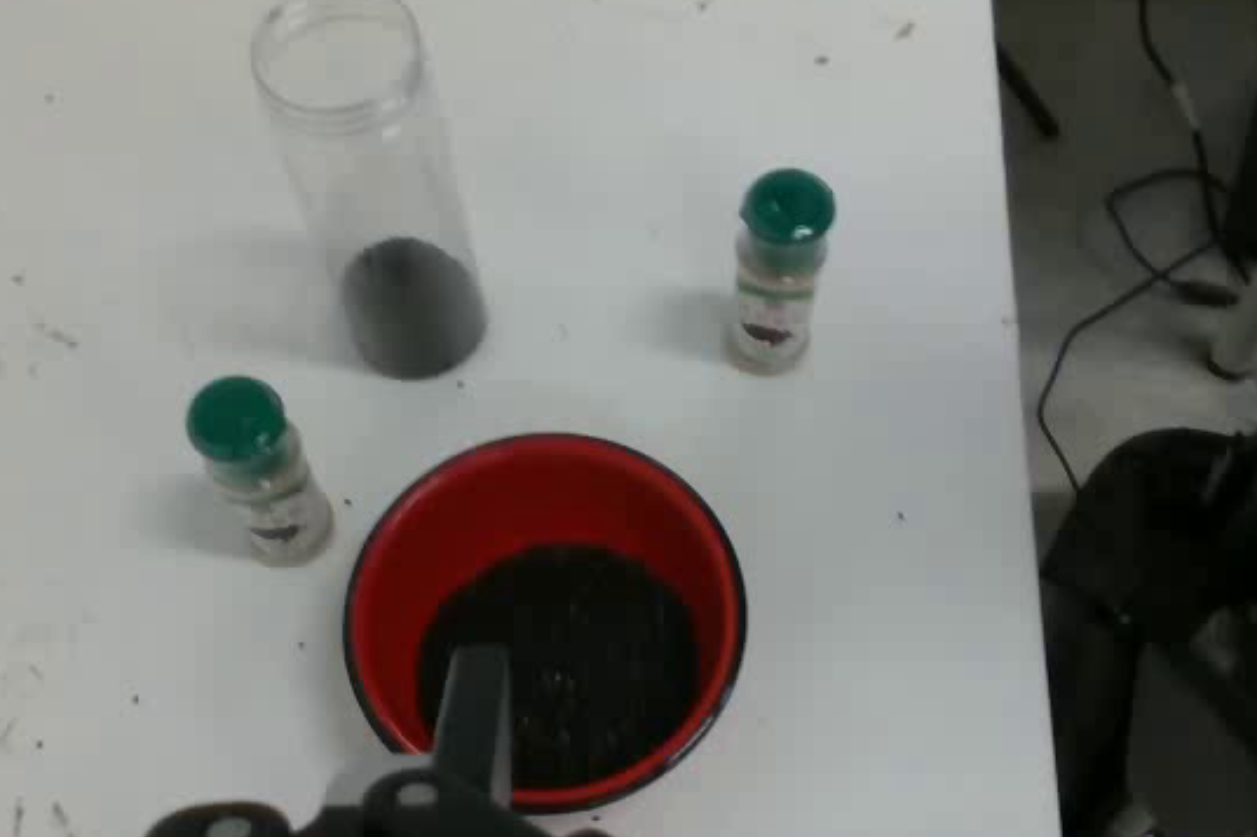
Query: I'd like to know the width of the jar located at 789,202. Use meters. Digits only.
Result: 0.033
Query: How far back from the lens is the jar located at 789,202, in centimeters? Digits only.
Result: 56.1
